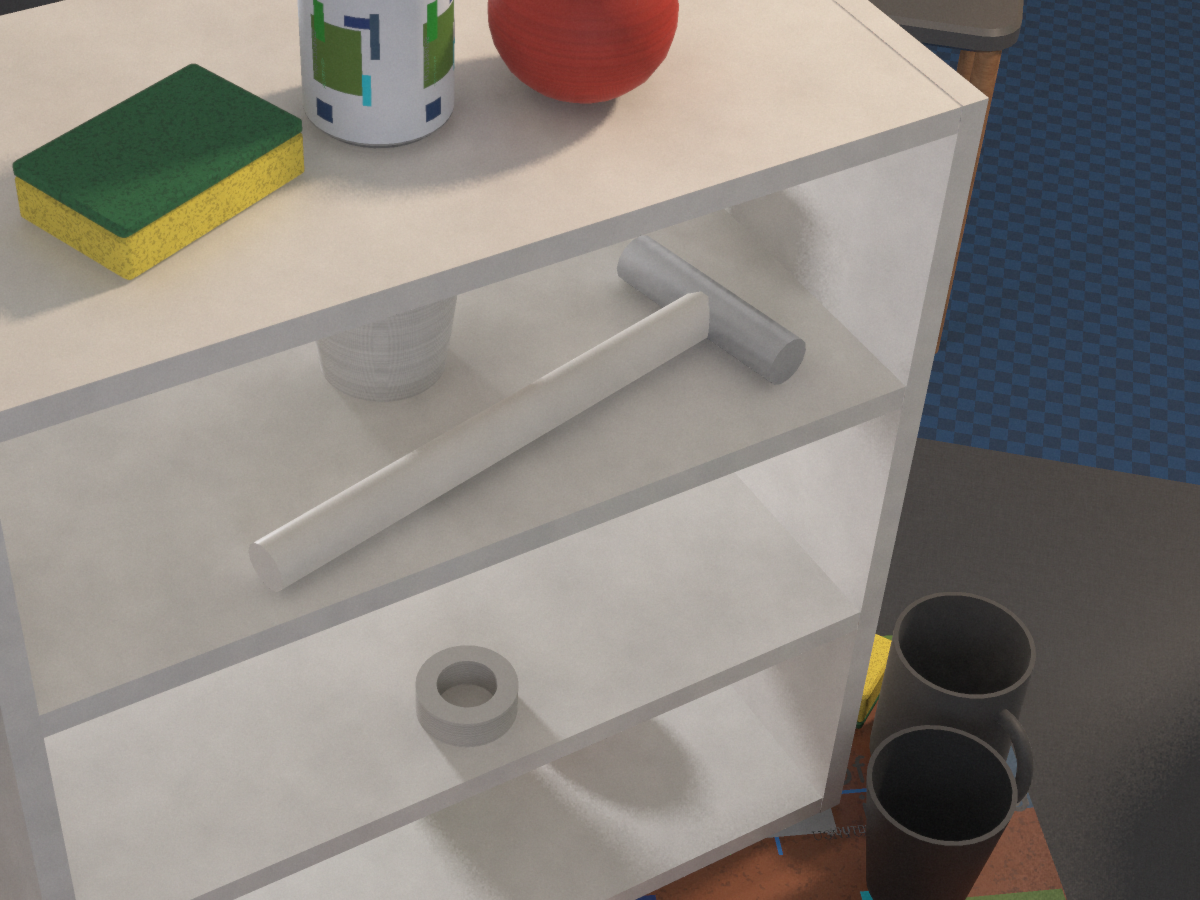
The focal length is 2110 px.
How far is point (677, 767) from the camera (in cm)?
131.1
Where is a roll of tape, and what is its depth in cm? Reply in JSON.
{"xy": [466, 719], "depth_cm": 108.9}
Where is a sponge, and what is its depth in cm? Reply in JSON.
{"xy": [159, 169], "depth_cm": 84.1}
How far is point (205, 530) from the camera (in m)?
0.97
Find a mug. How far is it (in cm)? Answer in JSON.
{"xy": [964, 662], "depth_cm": 134.7}
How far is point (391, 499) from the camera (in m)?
0.96
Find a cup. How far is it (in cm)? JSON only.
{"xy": [936, 804], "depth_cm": 127.1}
